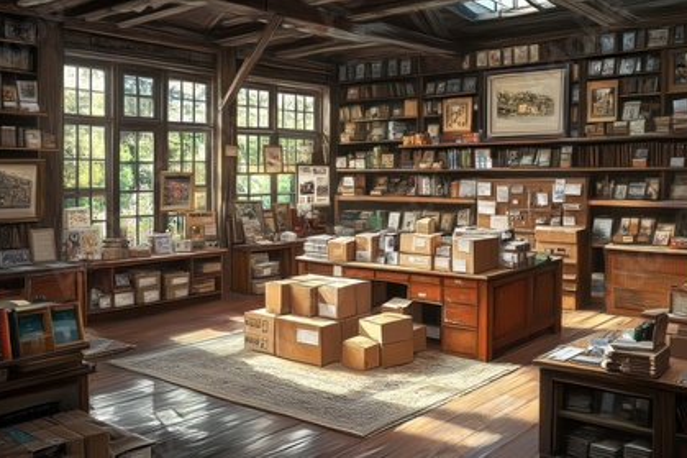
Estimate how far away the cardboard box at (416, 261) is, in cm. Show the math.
Edge pixels: (399, 259), (433, 263)
Real size ≈ 32.2 cm
Size in the image = √((433 − 399)² + (263 − 259)²) = 34 px
Focal length ≈ 720 px
Distance from the camera = focal length × real size ÷ size in the image = 720 × 32.2 ÷ 34 = 681.9 cm
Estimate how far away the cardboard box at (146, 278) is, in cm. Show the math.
Edge pixels: (132, 280), (160, 277)
Real size ≈ 32.7 cm
Size in the image = √((160 − 132)² + (280 − 277)²) = 28 px
Distance from the camera = focal length × real size ÷ size in the image = 720 × 32.7 ÷ 28 = 840.9 cm
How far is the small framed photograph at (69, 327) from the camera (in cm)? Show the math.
Edge pixels: (63, 303), (70, 344)
Real size ≈ 20.8 cm
Size in the image = √((70 − 63)² + (344 − 303)²) = 42 px
Distance from the camera = focal length × real size ÷ size in the image = 720 × 20.8 ÷ 42 = 356.6 cm
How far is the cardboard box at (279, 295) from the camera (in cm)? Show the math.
Edge pixels: (279, 280), (279, 315)
Real size ≈ 31.4 cm
Size in the image = 315 − 280 = 35 px
Distance from the camera = focal length × real size ÷ size in the image = 720 × 31.4 ÷ 35 = 645.9 cm
